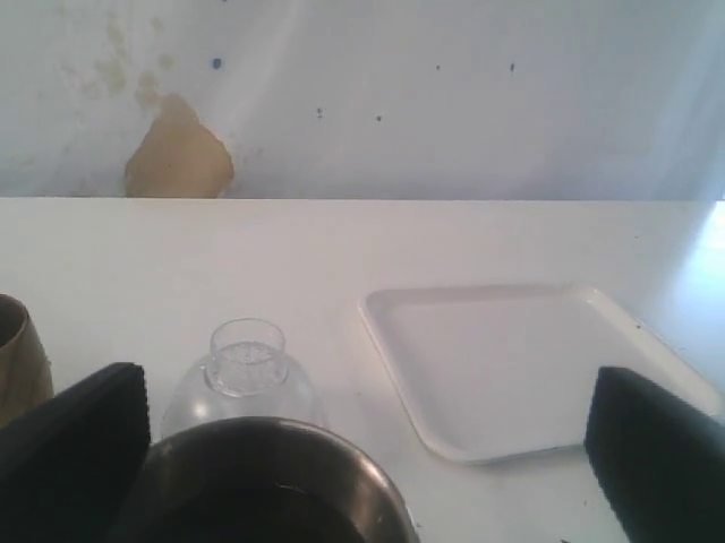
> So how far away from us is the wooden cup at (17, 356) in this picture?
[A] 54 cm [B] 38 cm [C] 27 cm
[C] 27 cm
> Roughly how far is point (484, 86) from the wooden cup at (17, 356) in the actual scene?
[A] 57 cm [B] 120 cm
[A] 57 cm
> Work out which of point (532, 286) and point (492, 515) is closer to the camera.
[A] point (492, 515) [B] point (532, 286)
[A] point (492, 515)
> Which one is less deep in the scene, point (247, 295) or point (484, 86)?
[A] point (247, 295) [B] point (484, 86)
[A] point (247, 295)
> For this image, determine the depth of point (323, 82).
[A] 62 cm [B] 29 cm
[A] 62 cm
